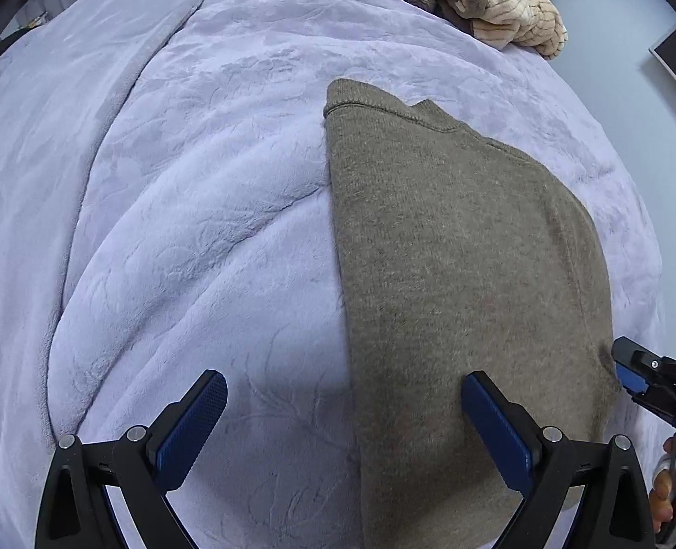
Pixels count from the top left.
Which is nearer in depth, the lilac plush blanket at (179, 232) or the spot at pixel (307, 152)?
Going with the lilac plush blanket at (179, 232).
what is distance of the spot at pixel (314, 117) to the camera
17.2 centimeters or so.
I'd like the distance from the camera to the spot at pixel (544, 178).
About 17.0 centimeters from the camera.
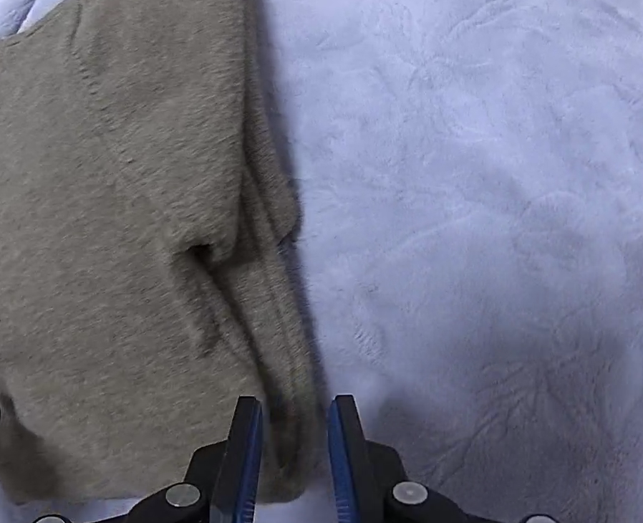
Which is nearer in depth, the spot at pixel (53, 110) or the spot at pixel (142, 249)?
Going with the spot at pixel (142, 249).
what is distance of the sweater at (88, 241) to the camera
15.1 centimeters or so.
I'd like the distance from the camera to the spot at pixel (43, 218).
About 16.1 centimeters from the camera.
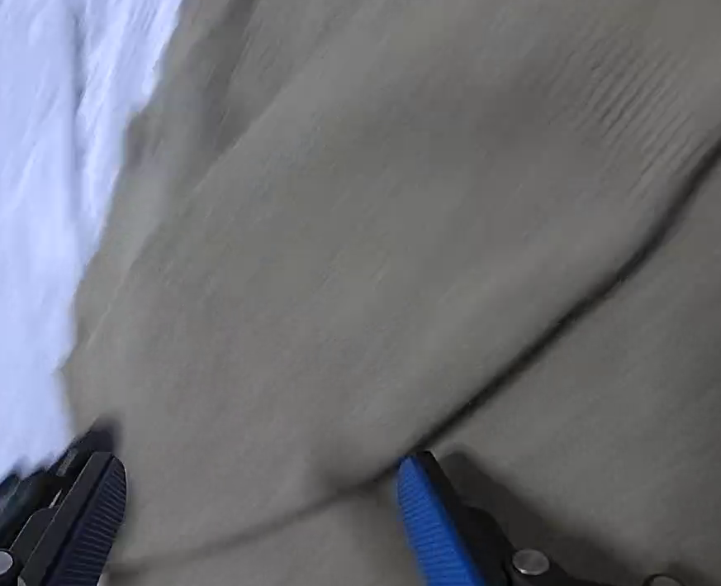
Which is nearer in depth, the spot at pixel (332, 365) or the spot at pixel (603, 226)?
Going with the spot at pixel (603, 226).
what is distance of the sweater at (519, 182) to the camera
10.8 centimeters or so.
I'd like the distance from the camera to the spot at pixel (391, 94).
About 13.4 centimeters from the camera.
